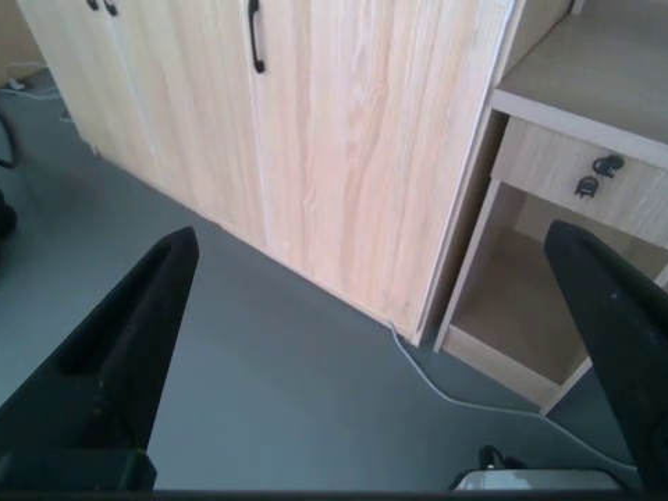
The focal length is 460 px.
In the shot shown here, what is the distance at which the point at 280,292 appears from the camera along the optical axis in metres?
1.243

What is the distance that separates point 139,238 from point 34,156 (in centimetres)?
65.2

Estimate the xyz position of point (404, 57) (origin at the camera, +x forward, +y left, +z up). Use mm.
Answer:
(665, -101, 278)

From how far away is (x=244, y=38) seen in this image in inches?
32.41

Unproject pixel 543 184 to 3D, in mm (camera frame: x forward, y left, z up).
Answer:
(672, -306, 96)

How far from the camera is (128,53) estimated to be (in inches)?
42.25

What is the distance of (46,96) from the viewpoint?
6.221 feet

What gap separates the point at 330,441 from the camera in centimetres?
99.0

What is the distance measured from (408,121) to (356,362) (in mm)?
620

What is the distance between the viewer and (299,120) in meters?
0.864

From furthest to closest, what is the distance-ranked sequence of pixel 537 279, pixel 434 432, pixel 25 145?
pixel 25 145 > pixel 537 279 > pixel 434 432

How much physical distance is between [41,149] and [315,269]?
1.240 meters

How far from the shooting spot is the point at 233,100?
0.947 m

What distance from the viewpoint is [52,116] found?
180.9cm

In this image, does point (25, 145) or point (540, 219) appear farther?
point (25, 145)

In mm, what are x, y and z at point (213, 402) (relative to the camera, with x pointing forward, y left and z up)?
(1048, 281, -356)

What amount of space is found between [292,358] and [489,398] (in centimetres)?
47.0

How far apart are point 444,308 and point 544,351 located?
231 millimetres

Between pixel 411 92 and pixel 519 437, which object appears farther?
pixel 519 437

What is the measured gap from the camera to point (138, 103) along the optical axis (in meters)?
1.181

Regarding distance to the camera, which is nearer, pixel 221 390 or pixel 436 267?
pixel 436 267

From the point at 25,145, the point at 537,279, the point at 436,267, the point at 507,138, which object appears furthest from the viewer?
the point at 25,145

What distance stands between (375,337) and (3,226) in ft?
3.789
